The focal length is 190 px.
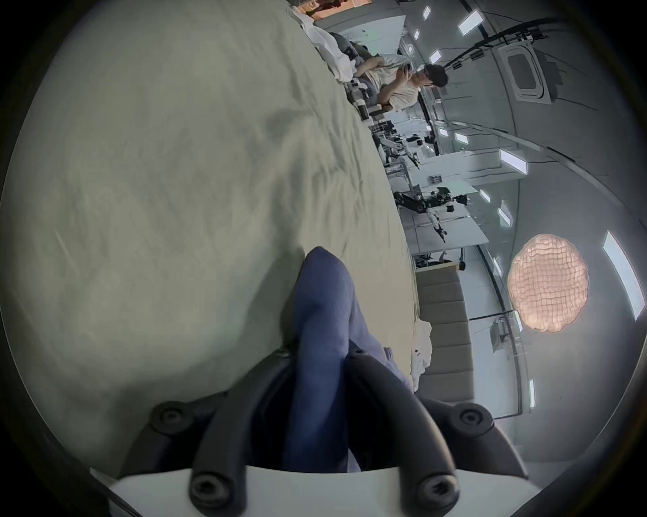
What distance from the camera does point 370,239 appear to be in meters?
0.301

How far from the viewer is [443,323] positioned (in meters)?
1.012

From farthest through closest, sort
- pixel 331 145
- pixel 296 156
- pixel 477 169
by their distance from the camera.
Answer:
pixel 477 169 → pixel 331 145 → pixel 296 156

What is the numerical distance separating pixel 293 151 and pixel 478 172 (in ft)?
23.107

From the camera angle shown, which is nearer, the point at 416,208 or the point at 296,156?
the point at 296,156

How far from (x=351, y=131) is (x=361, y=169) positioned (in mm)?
110

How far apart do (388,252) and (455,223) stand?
3.549m

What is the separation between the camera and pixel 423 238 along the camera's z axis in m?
3.175

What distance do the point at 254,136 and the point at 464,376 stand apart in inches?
48.89

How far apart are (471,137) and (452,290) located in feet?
23.125

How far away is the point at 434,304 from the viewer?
3.741ft

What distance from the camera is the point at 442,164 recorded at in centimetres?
464.8

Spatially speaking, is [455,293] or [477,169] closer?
[455,293]

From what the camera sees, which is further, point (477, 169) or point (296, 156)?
point (477, 169)

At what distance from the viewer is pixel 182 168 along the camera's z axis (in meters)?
0.057

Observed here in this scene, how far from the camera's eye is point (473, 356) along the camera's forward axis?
767 mm

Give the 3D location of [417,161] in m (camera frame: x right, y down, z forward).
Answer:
(2.015, -2.110, 3.487)

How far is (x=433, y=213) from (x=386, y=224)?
2532mm

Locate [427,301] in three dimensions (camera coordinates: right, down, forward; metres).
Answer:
(0.714, 0.298, 1.182)

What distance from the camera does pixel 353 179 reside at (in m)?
0.275

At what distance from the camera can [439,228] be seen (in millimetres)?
2547

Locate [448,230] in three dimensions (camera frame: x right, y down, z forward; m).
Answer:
(2.271, -0.527, 2.997)

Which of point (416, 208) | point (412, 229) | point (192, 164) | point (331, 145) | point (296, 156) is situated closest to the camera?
point (192, 164)
